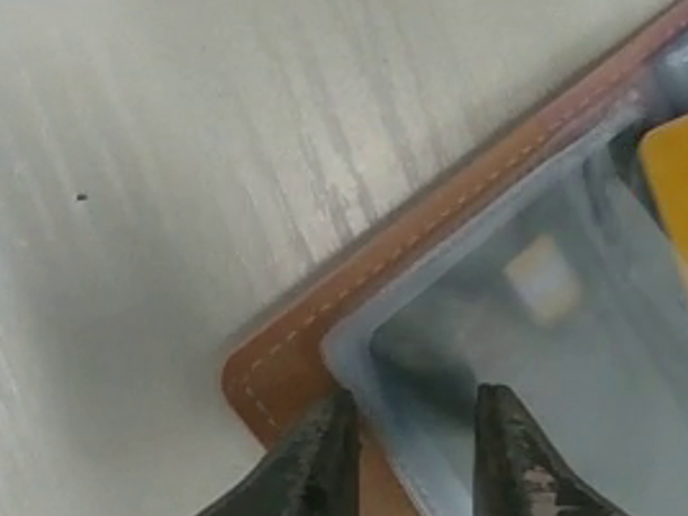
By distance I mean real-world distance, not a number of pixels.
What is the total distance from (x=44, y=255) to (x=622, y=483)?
8.9 cm

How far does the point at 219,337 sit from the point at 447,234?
0.035 m

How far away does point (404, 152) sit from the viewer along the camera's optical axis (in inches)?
6.17

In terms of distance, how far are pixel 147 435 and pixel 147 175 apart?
3.5cm

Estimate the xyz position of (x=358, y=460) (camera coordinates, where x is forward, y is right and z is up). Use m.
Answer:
(0.143, 0.002, -0.026)

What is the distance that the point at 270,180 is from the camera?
15.3cm

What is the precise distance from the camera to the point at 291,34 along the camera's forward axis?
152 mm

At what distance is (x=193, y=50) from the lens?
14.9cm

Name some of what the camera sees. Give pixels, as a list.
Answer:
- card holder [288, 383]

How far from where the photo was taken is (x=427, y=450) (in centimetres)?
15.9

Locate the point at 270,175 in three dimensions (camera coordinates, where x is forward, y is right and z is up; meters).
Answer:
(0.153, -0.010, 0.011)

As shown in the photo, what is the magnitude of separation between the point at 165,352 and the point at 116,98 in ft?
0.112

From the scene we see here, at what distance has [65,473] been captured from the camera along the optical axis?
5.92 inches

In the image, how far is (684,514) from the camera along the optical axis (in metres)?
0.166

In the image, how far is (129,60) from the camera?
0.484ft
